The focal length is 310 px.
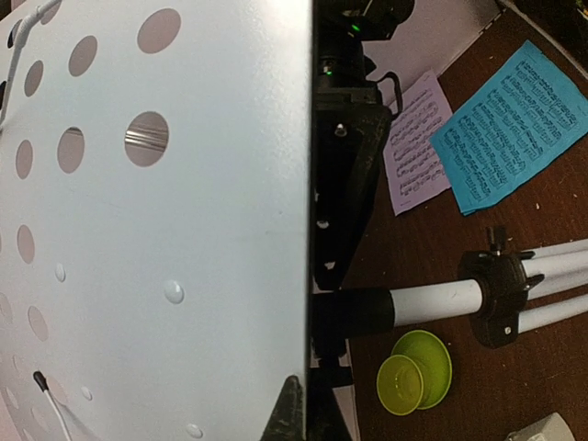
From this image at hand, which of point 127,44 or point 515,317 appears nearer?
point 127,44

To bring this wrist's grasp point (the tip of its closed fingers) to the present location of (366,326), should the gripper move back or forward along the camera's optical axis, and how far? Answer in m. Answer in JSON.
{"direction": "forward", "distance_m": 0.043}

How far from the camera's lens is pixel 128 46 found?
0.333 ft

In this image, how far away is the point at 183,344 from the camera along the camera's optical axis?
0.330 ft

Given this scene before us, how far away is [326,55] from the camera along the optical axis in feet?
0.677

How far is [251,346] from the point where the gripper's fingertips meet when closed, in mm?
23

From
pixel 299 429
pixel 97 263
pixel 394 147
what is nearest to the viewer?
pixel 299 429

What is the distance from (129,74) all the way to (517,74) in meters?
0.581

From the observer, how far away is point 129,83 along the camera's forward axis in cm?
10.1

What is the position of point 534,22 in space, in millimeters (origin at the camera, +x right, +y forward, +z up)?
(423, 365, 379)

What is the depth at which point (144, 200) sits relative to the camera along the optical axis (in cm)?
10.1

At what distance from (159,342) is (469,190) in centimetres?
53.2

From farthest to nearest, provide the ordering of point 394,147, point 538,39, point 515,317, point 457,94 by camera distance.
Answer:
point 394,147 > point 457,94 > point 538,39 > point 515,317

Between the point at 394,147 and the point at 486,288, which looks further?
the point at 394,147

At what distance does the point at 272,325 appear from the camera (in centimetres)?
9.1

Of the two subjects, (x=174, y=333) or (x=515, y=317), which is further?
(x=515, y=317)

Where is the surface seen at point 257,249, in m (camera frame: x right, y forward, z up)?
(-0.013, 0.091, -0.006)

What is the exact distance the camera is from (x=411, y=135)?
64.2cm

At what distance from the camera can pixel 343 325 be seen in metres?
0.134

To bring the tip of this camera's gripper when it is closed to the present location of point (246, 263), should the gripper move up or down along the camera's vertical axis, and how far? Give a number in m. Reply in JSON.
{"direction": "up", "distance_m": 0.043}

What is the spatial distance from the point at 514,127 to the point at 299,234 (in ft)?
1.688

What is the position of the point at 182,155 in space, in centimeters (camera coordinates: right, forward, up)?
(-4.0, 9.7, 2.5)

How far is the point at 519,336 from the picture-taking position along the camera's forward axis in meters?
0.365

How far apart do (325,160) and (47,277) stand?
15.8 centimetres

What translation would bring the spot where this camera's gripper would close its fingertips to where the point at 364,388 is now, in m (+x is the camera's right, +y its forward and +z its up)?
(0.141, 0.545, -0.309)

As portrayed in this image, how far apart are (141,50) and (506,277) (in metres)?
0.197
